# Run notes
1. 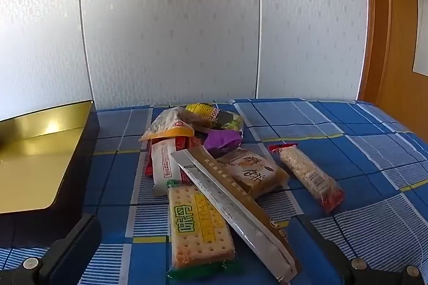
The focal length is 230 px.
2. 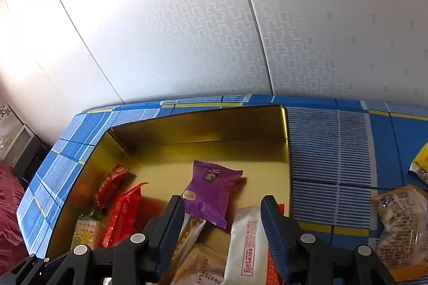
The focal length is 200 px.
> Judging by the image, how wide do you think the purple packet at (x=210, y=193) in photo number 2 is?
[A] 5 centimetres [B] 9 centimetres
A
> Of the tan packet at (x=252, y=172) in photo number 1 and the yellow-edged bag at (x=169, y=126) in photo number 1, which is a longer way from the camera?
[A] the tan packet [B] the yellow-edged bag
B
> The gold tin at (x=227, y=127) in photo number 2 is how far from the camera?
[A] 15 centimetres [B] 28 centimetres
B
